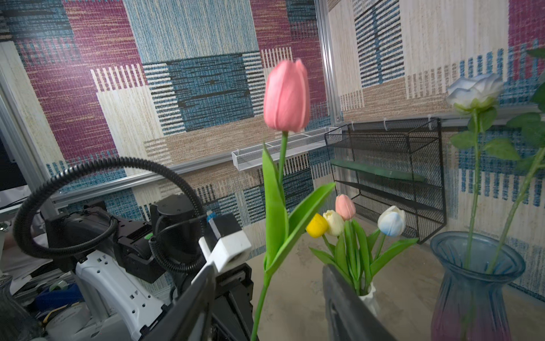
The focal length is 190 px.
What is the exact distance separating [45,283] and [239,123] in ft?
3.68

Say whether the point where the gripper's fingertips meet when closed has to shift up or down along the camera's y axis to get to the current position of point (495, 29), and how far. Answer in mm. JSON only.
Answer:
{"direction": "up", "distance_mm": 313}

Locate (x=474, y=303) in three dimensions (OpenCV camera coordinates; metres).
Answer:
(0.321, 0.196, 0.299)

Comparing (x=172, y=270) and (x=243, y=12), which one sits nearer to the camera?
(x=172, y=270)

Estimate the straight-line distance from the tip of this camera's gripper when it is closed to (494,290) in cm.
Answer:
39.1

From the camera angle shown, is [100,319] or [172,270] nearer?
[172,270]

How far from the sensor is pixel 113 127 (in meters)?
0.59

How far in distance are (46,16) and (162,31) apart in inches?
10.82

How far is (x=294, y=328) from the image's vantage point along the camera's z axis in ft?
1.56

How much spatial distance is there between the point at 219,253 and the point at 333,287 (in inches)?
5.82

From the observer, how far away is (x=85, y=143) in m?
0.58

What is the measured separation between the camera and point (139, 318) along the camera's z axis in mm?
387

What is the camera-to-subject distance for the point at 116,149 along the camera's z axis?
60.6cm

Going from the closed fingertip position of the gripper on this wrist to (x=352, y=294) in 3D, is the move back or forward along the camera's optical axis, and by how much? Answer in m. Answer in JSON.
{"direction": "back", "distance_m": 0.021}

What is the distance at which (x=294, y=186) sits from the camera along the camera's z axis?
2.815 feet

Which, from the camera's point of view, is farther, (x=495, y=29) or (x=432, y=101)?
(x=432, y=101)

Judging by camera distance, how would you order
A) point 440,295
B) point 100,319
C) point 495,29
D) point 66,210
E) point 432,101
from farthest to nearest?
point 100,319
point 66,210
point 432,101
point 495,29
point 440,295

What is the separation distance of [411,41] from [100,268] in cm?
90.7

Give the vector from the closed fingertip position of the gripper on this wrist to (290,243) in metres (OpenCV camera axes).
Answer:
(0.018, 0.010, 0.071)

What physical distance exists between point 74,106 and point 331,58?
90.1 centimetres

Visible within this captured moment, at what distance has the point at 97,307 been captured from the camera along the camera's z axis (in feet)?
2.06

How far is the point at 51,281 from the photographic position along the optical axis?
2.864ft

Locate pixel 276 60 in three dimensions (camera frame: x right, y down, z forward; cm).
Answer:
(2.8, -39.4, 74.9)

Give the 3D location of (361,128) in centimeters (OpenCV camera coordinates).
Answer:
(35.3, -14.2, 73.0)

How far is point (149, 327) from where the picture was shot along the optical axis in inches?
15.28

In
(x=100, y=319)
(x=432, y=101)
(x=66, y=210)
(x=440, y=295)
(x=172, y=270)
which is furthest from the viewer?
(x=100, y=319)

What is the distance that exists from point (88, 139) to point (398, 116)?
0.97m
